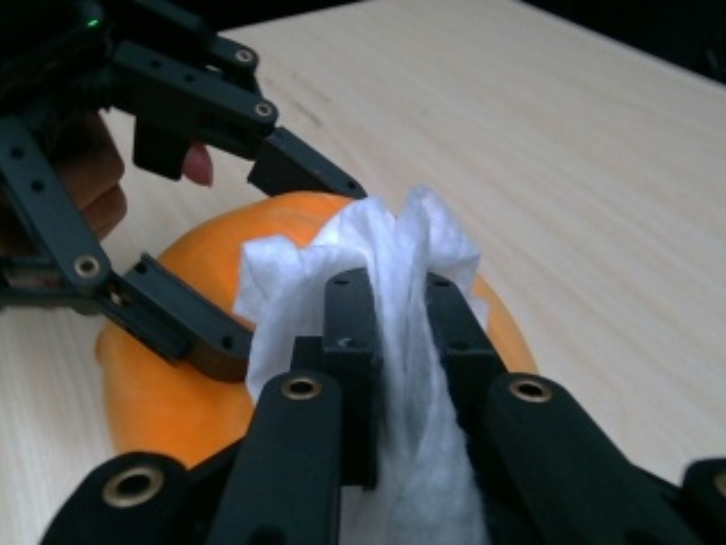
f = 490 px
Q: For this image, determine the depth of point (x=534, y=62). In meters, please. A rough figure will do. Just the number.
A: 0.46
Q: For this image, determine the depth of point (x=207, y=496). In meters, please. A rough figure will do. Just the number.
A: 0.06
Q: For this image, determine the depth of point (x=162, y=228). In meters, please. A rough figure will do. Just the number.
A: 0.29
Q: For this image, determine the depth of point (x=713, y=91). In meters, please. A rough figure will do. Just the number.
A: 0.44
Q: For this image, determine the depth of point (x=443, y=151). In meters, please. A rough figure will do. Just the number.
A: 0.35
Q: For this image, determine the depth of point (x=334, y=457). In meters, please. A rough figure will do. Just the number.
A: 0.06
